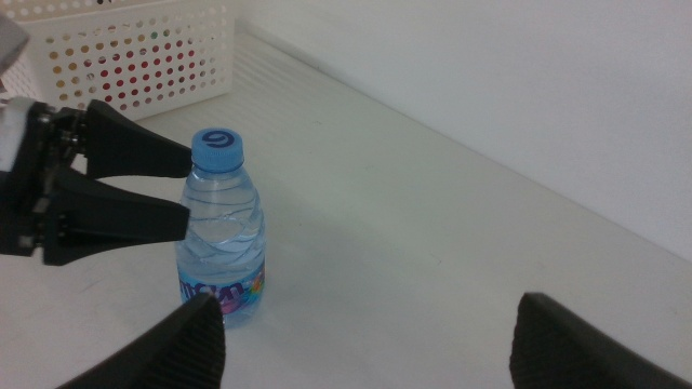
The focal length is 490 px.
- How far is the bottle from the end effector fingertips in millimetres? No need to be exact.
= 224
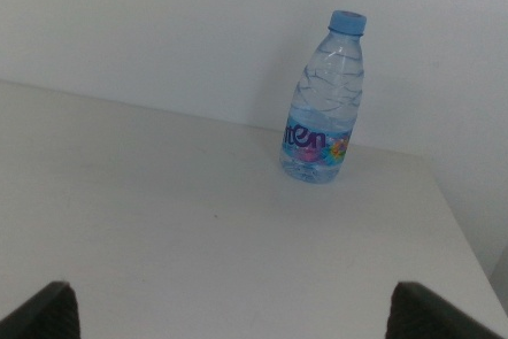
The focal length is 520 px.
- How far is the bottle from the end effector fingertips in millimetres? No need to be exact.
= 409
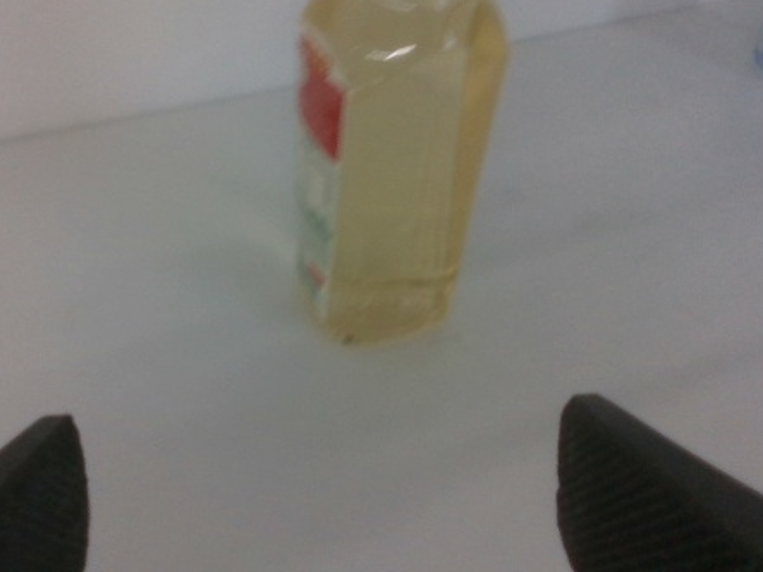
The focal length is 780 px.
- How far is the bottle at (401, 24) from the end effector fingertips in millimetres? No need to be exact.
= 167
